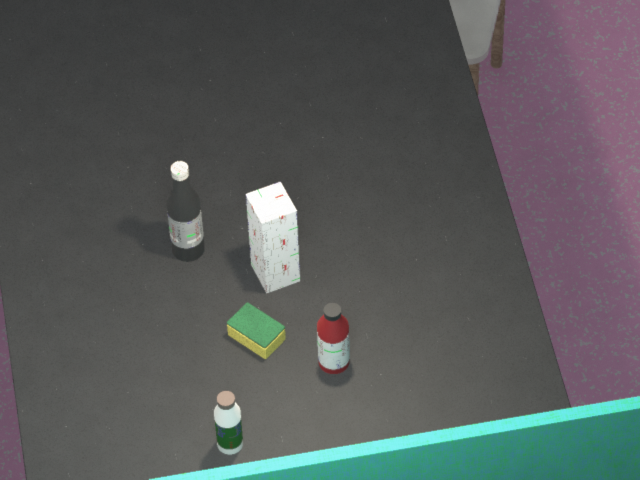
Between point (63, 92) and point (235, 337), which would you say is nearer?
point (235, 337)

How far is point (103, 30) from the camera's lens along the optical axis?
4.806 m

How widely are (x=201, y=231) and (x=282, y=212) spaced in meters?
0.220

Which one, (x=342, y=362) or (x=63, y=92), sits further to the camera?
(x=63, y=92)

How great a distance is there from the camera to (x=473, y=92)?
468.5cm

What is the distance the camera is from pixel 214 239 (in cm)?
448.3

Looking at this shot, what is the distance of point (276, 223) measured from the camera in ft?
13.980

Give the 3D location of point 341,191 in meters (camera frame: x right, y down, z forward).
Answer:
(0.040, -0.090, 4.544)

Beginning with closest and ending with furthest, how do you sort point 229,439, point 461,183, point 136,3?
point 229,439, point 461,183, point 136,3

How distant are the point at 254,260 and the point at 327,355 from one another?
0.258 meters

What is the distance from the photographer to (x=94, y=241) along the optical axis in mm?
4487

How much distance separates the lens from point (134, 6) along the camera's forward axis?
190.69 inches

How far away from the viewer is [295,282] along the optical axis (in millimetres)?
4416

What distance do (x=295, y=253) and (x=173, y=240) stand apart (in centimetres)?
23.2

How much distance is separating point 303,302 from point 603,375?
46.71 inches

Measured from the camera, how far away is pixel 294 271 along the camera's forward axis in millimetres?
4390

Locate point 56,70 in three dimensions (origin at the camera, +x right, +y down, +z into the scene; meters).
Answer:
(-0.509, -0.327, 4.745)

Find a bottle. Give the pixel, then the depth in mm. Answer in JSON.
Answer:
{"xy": [228, 424], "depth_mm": 4125}
